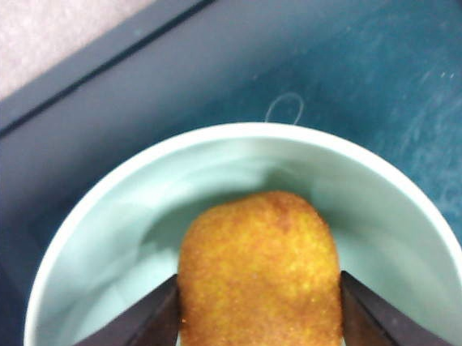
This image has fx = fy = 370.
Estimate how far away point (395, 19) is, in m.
0.15
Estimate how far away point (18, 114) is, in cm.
15.0
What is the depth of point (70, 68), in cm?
15.0
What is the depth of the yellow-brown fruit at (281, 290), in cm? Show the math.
Real size ≈ 4.8 cm
Edge pixels: (179, 294), (339, 288)
Size in pixels = √((339 − 179)² + (294 − 288)²) = 160 px
Distance from the camera = focal length × real size / size in pixels = 370 × 4.8 / 160 = 11.1 cm
